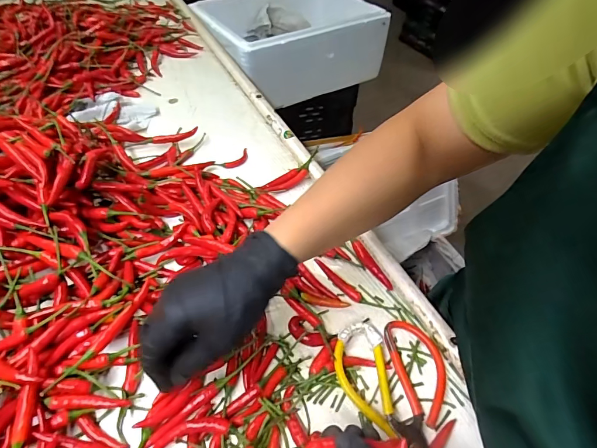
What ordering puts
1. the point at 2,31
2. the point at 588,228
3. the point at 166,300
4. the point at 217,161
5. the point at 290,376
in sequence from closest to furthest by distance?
the point at 588,228
the point at 166,300
the point at 290,376
the point at 217,161
the point at 2,31

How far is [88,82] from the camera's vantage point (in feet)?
2.105

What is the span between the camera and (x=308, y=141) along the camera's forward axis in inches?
46.51

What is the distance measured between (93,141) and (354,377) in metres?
0.458

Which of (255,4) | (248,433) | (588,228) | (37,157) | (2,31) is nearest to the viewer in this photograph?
(588,228)

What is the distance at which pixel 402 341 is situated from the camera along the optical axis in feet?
1.261

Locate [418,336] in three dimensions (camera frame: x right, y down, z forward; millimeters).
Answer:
(121, 113, 383)

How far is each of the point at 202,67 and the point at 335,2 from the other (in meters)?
0.620

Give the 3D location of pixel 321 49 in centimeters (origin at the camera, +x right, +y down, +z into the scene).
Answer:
(5.5, -42.6, 91.2)

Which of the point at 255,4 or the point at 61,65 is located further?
the point at 255,4

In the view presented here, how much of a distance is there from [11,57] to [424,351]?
841mm

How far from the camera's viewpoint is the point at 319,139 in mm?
1212

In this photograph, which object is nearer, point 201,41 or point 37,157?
point 37,157

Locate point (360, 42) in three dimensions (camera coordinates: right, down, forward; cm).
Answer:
(16.0, -46.8, 96.7)

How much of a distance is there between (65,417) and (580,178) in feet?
1.299

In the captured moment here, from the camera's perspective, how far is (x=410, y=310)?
1.327 ft

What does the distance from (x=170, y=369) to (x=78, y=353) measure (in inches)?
4.81

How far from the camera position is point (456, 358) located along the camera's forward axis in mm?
360

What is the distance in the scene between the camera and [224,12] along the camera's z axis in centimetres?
104.2

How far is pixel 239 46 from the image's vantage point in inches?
33.32

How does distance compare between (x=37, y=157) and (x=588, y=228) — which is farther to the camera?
(x=37, y=157)

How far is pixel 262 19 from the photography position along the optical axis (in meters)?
1.103

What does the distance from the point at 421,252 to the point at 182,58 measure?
960 mm
